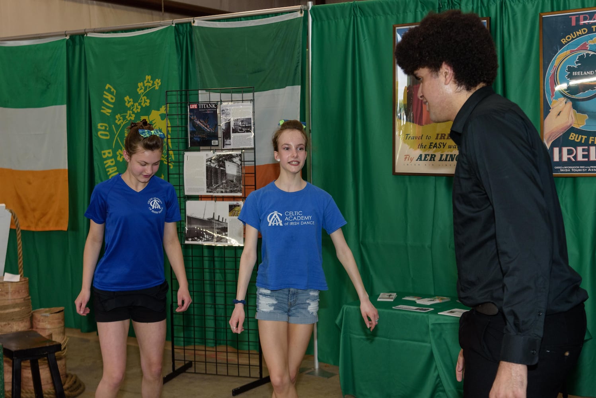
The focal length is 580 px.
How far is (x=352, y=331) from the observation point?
3395 mm

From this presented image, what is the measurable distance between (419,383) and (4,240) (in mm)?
2620

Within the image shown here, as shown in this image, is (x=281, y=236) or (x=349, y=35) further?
(x=349, y=35)

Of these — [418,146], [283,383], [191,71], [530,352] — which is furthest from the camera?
[191,71]

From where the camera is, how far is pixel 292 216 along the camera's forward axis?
104 inches

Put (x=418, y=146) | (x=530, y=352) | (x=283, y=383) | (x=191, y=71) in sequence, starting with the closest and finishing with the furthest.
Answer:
(x=530, y=352) → (x=283, y=383) → (x=418, y=146) → (x=191, y=71)

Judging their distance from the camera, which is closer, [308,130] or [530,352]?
[530,352]

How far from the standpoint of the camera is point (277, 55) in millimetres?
3947

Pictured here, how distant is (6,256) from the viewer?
200 inches

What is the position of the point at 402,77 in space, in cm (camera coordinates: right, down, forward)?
(67, -78, 371)

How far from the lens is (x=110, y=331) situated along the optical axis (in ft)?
8.55

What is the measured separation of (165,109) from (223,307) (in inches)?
59.9

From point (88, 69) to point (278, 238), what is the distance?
9.01ft

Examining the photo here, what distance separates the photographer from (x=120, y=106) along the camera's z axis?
4.48 metres

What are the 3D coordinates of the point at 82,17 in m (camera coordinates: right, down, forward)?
(-2.00, -1.68, 5.37)

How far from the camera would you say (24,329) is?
362 cm

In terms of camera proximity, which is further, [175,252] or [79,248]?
[79,248]

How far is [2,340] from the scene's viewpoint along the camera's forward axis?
310cm

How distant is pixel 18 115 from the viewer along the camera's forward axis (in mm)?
4832

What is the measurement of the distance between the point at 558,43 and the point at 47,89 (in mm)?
3794

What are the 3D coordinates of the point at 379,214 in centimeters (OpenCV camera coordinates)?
(54, 10, 386)

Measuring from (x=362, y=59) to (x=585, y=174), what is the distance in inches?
60.6

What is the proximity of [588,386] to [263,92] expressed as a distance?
8.99 ft
